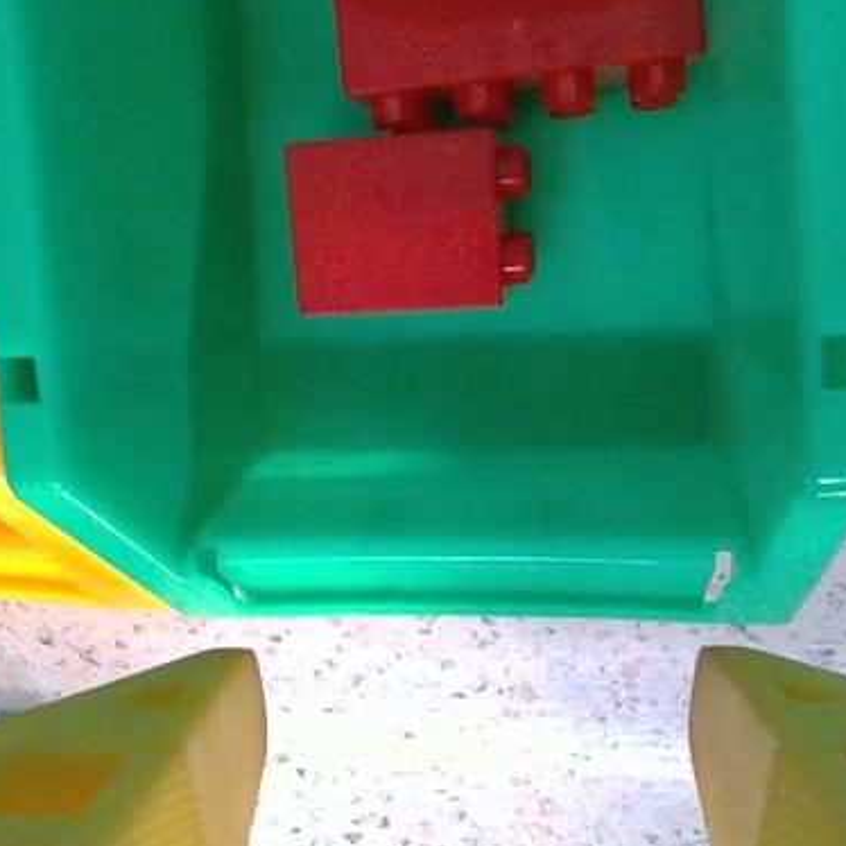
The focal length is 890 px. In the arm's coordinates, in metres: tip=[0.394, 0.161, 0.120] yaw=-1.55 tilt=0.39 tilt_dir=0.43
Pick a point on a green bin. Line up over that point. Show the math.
Green bin: at (788, 152)
Where the gripper would land: (533, 524)
Error right in the picture ~ 0.035 m
Error up in the picture ~ 0.058 m
Picture right, in the arm's axes = (cos(yaw), sin(yaw)) = (cos(-1.55), sin(-1.55)) = (0.021, -1.000)
Picture up, in the arm's axes = (-sin(yaw), cos(yaw)) = (1.000, 0.021)
Move = error right * picture right + error up * picture up = 0.035 * (0.021, -1.000) + 0.058 * (1.000, 0.021) = (0.059, -0.034) m
Goal = tip + move = (0.394, 0.161) + (0.059, -0.034) = (0.453, 0.127) m
Length of the move = sqrt(0.059**2 + (-0.034)**2) = 0.068 m
Lined up before the move (within 0.02 m)? 0.068 >= 0.02, so no
